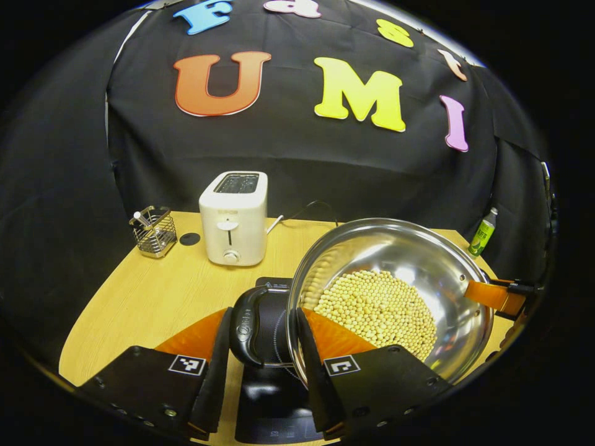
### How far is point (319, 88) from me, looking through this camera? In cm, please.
49.4

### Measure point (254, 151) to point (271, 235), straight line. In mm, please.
293

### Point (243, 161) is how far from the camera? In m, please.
0.556

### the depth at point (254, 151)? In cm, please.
55.2

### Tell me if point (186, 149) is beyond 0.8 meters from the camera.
No.

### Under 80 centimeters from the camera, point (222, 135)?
Yes.

